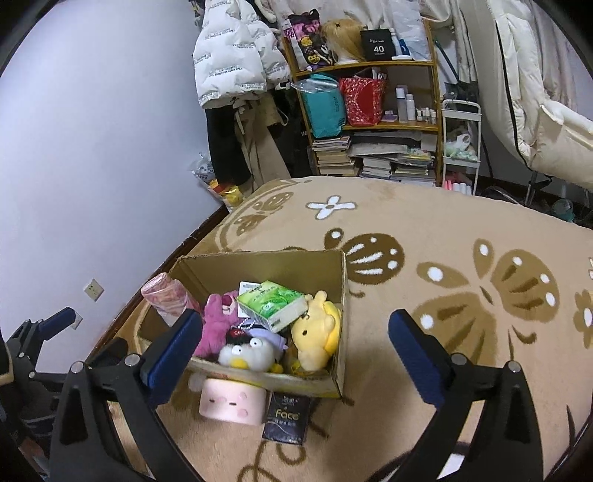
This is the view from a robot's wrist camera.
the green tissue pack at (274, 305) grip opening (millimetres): 56
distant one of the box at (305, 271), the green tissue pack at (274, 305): box
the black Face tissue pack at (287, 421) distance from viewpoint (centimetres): 20
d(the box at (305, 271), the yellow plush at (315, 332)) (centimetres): 8
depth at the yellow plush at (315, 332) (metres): 0.23
